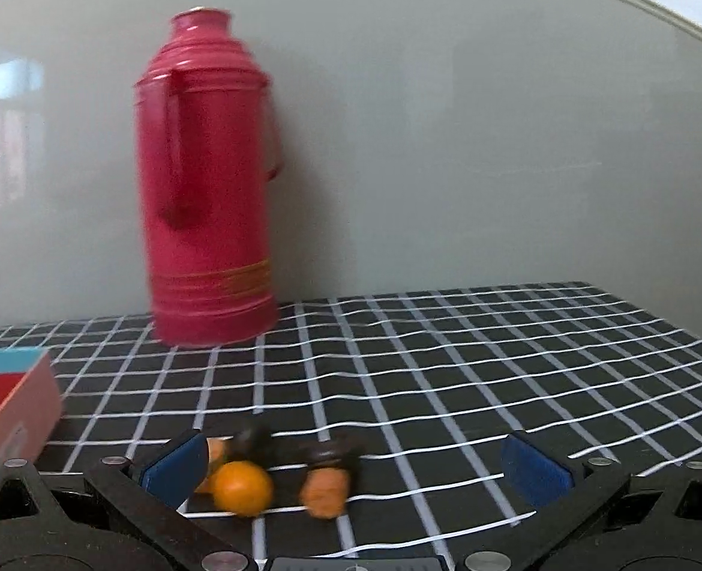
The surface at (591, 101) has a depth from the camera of 60.9 centimetres.
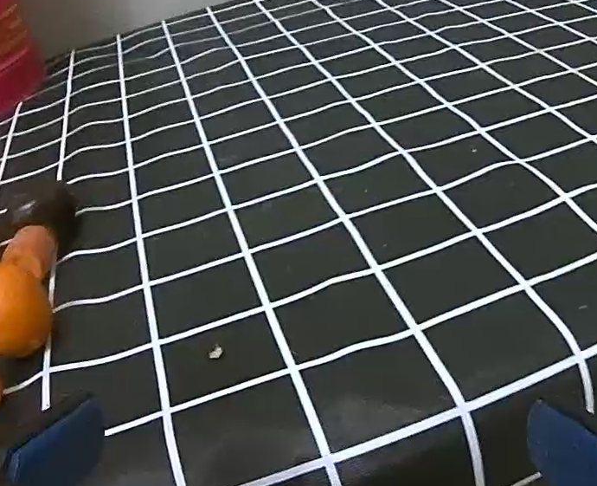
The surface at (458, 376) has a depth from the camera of 20.6 centimetres.
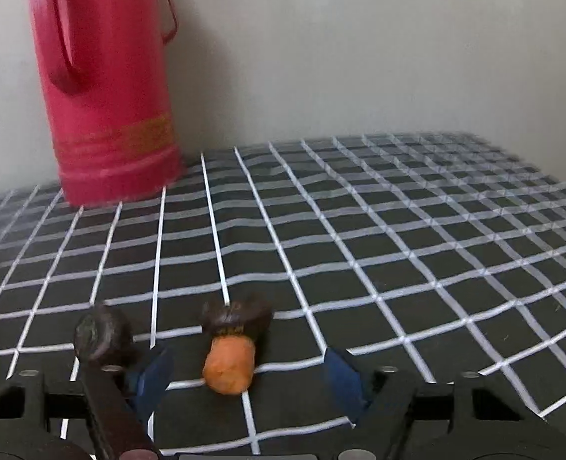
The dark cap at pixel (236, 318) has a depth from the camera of 17.3 centimetres.
